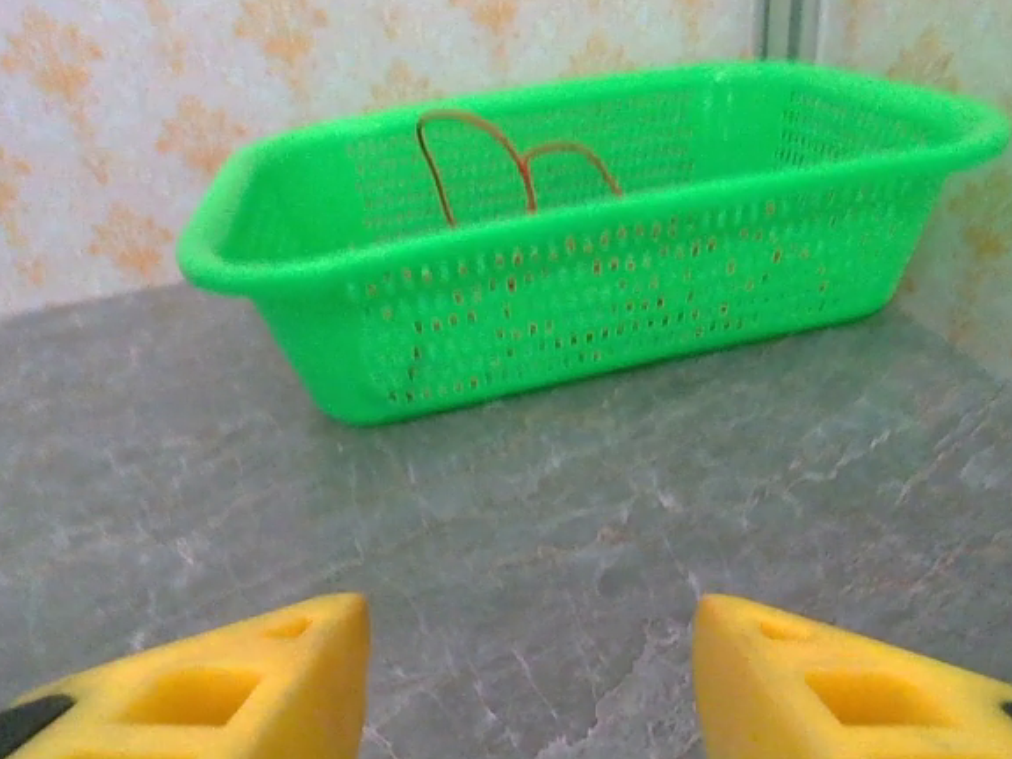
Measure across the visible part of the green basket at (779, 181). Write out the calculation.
Physical span ≈ 31.6 cm
Edges: (247, 295), (1008, 135)
Span in pixels = √((1008 − 247)² + (295 − 135)²) = 778 px
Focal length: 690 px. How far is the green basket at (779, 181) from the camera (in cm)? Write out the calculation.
Depth = focal length × physical span / span in pixels = 690 × 31.6 / 778 = 28.0 cm
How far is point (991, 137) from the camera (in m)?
0.285
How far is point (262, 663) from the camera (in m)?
0.071
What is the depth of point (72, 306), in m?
0.496
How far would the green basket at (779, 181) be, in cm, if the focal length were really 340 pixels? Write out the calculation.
Depth = focal length × physical span / span in pixels = 340 × 31.6 / 778 = 13.8 cm
